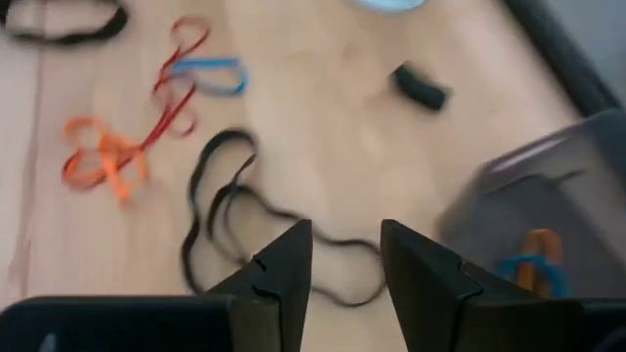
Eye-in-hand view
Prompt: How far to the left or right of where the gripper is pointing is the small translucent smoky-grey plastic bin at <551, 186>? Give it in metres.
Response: 0.191 m to the right.

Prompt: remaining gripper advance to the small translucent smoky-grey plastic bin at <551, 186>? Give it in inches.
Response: 6.0 in forward.

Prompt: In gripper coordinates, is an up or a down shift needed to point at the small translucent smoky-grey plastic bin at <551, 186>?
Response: Down.

